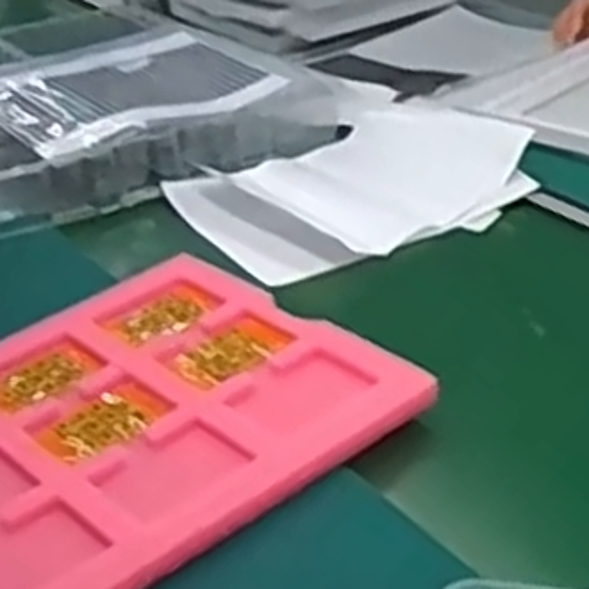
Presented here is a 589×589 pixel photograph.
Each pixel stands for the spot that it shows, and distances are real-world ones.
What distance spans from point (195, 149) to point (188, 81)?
25.7cm

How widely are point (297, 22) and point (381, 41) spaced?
0.457ft

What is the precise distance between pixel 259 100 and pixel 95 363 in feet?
1.727

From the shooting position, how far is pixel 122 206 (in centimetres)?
127.4

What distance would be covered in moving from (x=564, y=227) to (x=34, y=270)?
51.9 cm

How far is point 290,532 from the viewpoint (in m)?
0.786

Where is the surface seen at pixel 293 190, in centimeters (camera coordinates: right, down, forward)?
(-0.1, -11.3, 132.5)

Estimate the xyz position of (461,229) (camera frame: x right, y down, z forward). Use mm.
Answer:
(154, -61, 1148)

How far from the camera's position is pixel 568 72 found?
4.824 ft

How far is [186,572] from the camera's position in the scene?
2.511ft

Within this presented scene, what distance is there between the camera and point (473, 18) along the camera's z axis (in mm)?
1724

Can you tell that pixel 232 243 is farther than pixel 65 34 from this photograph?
No

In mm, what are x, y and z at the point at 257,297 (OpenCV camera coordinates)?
(-31, 2, 1016)

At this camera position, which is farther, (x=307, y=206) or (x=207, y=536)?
(x=307, y=206)

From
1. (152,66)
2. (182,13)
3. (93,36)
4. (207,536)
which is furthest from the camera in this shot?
(182,13)

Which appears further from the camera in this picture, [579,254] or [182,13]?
[182,13]

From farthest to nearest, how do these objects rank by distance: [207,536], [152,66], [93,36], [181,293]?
1. [93,36]
2. [152,66]
3. [181,293]
4. [207,536]

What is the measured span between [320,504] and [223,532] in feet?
0.234

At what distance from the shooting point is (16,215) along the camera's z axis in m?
1.257

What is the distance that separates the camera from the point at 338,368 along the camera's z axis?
0.909 metres

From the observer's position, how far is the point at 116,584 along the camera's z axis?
0.734 meters

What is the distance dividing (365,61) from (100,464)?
3.011ft

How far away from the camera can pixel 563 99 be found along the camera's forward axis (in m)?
1.445
